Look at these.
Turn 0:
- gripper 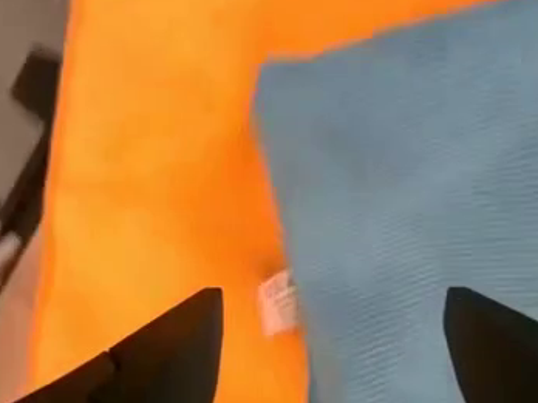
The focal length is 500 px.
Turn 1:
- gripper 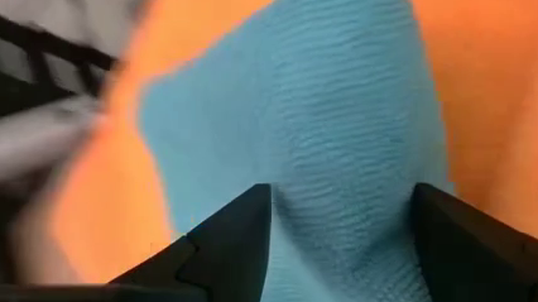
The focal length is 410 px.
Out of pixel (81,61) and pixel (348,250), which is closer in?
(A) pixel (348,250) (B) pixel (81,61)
(A) pixel (348,250)
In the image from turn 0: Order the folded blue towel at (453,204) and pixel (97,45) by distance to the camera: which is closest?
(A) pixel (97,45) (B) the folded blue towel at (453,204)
(B) the folded blue towel at (453,204)
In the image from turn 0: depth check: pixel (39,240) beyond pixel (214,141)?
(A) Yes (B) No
(A) Yes
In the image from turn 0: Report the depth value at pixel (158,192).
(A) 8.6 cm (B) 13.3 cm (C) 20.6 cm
(C) 20.6 cm
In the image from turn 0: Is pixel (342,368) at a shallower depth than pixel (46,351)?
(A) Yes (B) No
(A) Yes
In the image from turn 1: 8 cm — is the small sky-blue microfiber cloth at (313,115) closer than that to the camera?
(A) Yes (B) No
(B) No
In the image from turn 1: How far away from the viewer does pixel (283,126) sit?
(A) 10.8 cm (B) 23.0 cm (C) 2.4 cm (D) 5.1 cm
(A) 10.8 cm
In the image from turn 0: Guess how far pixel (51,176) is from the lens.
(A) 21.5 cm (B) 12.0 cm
(A) 21.5 cm
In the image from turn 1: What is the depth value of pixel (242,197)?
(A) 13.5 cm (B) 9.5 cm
(B) 9.5 cm
